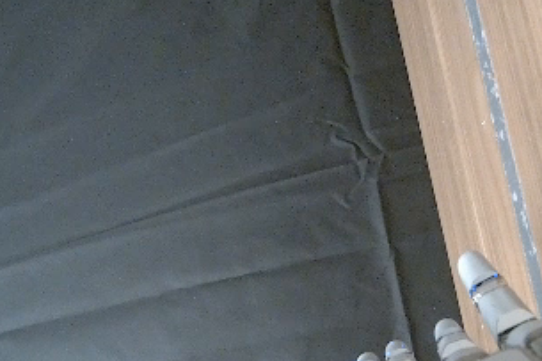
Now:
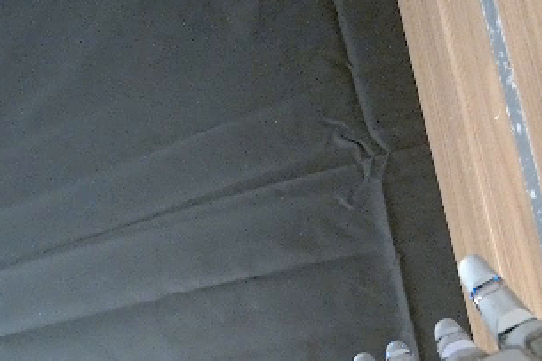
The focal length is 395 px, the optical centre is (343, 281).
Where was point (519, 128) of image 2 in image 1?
[502, 135]
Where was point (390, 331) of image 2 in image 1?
[386, 326]
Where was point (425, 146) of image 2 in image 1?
[419, 148]
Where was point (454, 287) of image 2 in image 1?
[447, 283]
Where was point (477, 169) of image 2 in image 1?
[466, 171]
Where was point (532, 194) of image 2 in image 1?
[514, 197]
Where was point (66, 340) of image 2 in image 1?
[71, 334]
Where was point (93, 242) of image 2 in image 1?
[96, 239]
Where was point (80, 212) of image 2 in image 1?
[84, 210]
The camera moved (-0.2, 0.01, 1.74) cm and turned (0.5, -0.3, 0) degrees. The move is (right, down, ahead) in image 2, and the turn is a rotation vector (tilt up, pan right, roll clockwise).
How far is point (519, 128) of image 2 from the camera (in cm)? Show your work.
Match in image 1: (502, 135)
Lens distortion: small, but non-square pixels can throw off triangulation
Depth by eye ~ 23.6 cm
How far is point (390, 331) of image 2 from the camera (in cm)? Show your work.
Match in image 1: (386, 326)
Lens distortion: small
With the camera's turn undone = (386, 326) rotated by (-0.5, 0.3, 0) degrees = (388, 330)
Disparity in x = 388 - 390 = -2 px, too small to triangulate
Depth by eye ~ 48.6 cm
